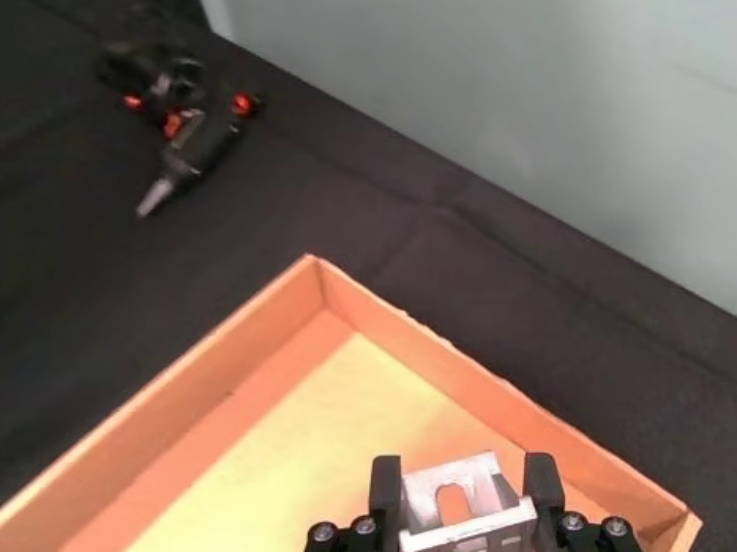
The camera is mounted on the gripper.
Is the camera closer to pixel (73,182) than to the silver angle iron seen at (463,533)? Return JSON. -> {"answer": false}
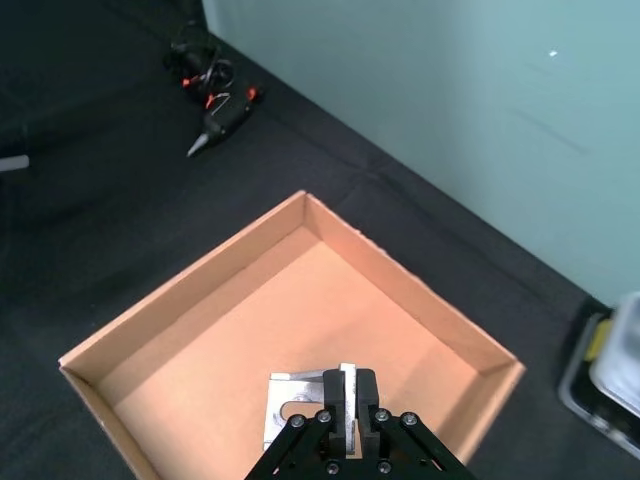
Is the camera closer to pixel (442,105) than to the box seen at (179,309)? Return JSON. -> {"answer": false}
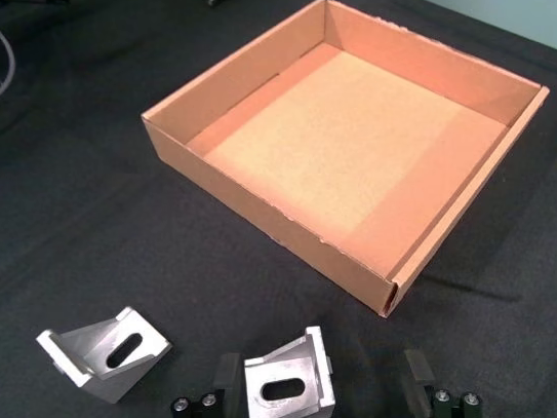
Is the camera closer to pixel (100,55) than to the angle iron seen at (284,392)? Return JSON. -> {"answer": false}
